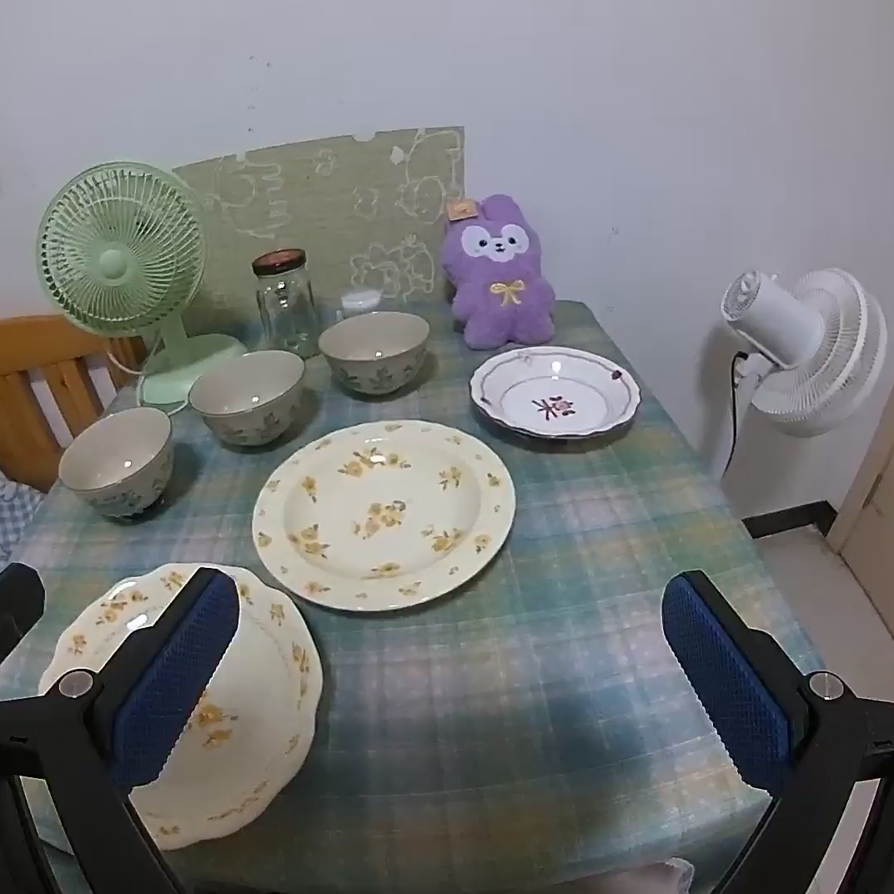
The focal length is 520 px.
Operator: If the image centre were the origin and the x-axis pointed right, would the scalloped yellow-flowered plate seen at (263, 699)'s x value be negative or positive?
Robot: Negative.
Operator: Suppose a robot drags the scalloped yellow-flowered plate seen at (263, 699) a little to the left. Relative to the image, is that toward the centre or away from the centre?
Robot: Away from the centre.
